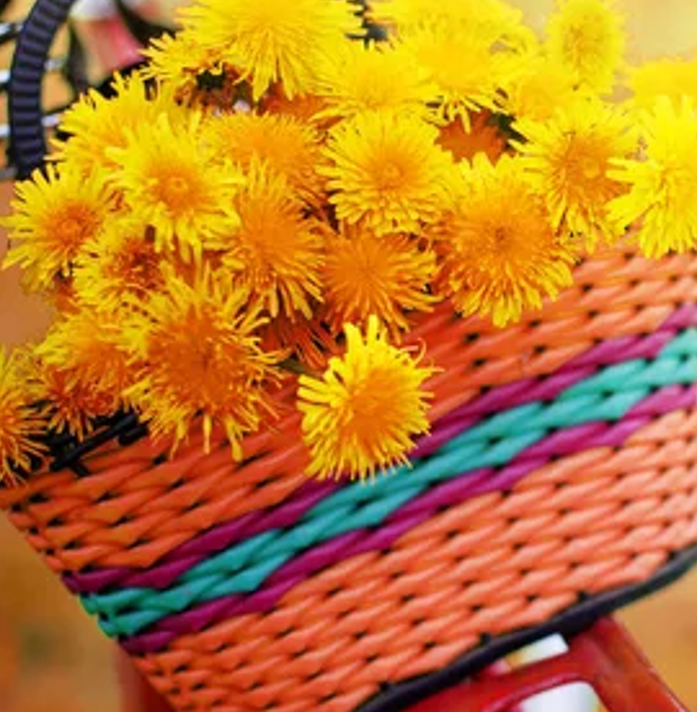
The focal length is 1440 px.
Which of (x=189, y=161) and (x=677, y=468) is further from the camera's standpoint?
(x=677, y=468)

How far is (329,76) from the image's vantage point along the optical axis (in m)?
0.43

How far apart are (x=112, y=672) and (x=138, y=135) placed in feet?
3.94

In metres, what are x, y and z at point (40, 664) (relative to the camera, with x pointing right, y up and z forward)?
(-0.31, -0.31, 1.53)

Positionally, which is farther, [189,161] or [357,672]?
[357,672]

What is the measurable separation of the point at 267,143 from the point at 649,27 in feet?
5.13

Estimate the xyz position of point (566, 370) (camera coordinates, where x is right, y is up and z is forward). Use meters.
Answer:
(0.07, 0.00, 0.45)

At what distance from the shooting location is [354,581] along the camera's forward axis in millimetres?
459

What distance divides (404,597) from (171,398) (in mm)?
120

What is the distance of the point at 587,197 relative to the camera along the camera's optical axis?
412 millimetres

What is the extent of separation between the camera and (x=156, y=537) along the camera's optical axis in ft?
1.43

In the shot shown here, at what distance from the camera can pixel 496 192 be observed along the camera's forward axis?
1.34 feet

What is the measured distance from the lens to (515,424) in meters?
0.45

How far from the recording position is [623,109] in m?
0.43

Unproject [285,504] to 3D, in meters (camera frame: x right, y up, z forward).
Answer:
(-0.02, -0.04, 0.44)

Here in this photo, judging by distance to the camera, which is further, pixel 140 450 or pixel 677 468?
pixel 677 468

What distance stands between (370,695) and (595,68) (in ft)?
0.71

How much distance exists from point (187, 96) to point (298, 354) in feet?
0.29

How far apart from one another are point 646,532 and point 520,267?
5.3 inches

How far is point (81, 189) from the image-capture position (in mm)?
423

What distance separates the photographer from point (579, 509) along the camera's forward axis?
18.8 inches
